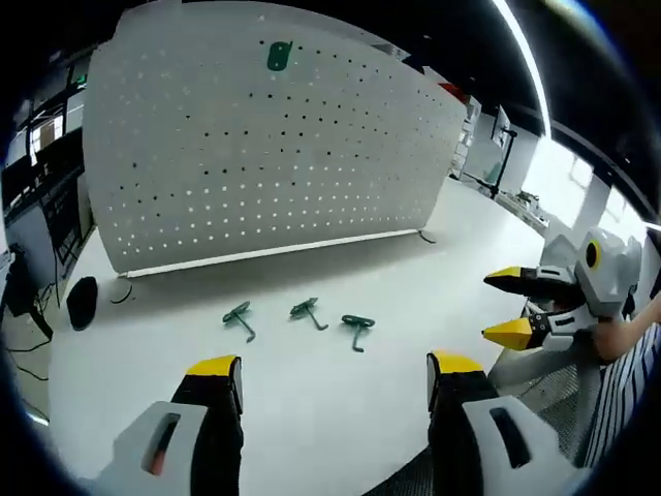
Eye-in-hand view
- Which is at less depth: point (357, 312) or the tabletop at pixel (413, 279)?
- point (357, 312)
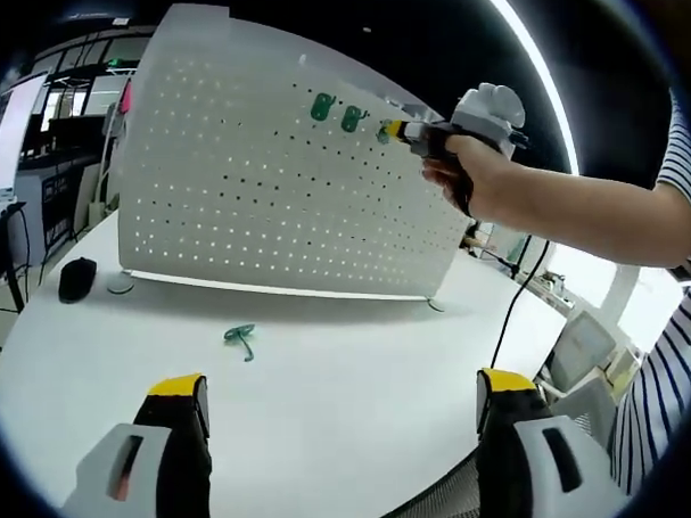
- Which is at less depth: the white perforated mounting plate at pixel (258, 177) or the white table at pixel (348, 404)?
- the white table
